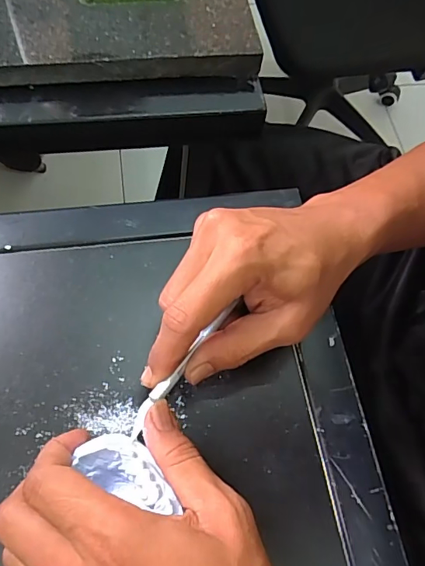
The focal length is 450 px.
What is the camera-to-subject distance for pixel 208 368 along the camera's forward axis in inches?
10.31

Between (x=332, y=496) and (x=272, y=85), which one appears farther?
(x=272, y=85)

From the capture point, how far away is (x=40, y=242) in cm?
31.7

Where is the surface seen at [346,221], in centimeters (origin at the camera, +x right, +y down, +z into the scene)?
(8.4, -3.9, 29.4)

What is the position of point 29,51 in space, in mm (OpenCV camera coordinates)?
(-126, -157, 297)

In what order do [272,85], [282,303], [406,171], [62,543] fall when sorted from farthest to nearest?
[272,85]
[406,171]
[282,303]
[62,543]

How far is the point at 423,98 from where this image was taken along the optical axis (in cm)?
148.7

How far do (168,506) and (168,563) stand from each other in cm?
3.2

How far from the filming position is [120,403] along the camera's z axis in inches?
11.08

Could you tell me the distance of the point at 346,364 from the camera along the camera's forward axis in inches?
12.22

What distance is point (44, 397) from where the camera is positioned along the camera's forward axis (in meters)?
0.276

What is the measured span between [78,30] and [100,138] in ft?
0.249

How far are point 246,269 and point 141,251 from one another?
116 mm

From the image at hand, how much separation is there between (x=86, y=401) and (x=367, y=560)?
18.9cm

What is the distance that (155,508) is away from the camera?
216 millimetres

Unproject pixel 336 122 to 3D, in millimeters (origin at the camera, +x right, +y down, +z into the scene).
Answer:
(336, -446, 1274)

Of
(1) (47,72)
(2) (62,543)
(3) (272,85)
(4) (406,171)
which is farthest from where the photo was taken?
(3) (272,85)

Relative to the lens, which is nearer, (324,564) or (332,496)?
(332,496)

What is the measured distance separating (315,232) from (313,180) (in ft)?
0.931

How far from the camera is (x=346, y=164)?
54.4 cm

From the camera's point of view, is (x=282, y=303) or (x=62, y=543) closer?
(x=62, y=543)

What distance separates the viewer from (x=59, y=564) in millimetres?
192

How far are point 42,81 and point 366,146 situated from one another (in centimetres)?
40.5
